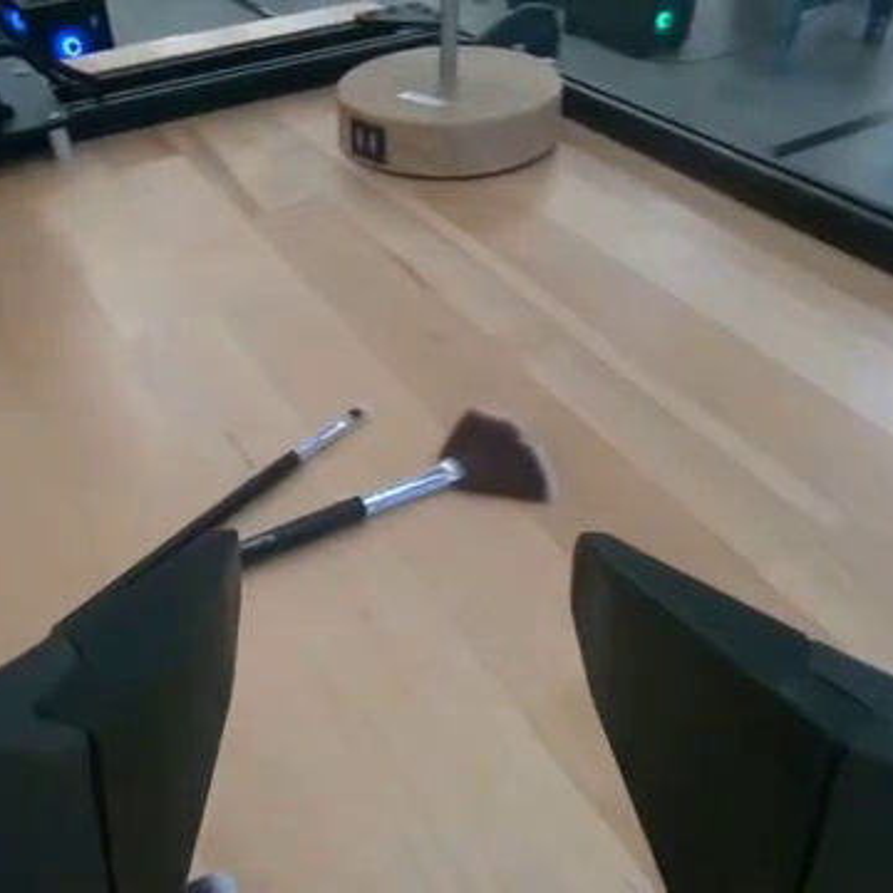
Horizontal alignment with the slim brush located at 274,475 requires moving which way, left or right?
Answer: left
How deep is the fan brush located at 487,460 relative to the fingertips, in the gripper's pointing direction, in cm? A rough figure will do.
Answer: 18 centimetres
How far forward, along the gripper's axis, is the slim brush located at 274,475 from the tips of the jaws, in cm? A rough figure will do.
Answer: 18 centimetres
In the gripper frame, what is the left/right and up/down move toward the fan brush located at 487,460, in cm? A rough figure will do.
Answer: 5 centimetres right / 5 centimetres down
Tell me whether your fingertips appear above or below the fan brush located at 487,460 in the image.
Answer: below
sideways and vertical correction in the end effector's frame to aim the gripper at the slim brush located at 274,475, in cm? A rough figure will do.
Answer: 3 centimetres left / 6 centimetres down
